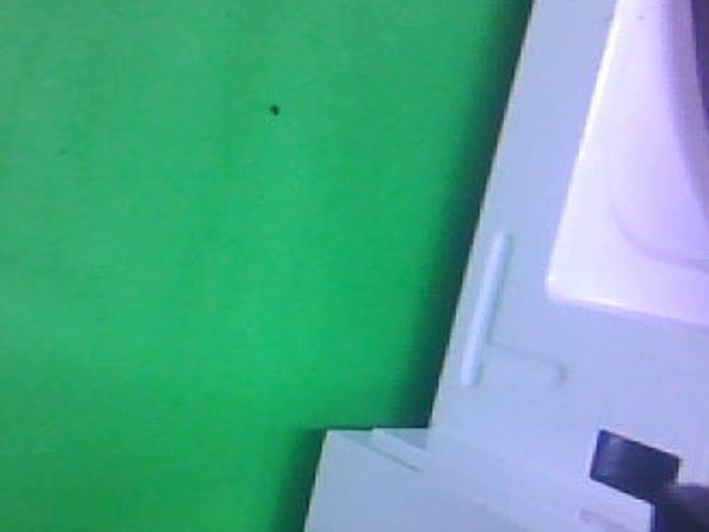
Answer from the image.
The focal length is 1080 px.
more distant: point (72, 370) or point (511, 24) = Point (511, 24)
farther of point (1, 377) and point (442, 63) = Point (442, 63)
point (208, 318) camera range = 9.6 inches
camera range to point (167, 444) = 9.6 inches
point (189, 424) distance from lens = 9.7 inches
